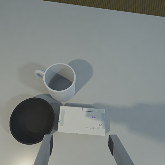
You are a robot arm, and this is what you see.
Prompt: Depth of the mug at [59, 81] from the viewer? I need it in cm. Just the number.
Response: 33.2

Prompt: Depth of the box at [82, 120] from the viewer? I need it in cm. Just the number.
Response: 27.3

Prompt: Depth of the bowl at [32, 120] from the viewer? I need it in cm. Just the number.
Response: 28.5

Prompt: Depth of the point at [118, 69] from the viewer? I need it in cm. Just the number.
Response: 36.7

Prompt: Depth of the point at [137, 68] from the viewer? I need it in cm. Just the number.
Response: 37.3

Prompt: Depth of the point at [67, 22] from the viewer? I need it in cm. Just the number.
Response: 42.7

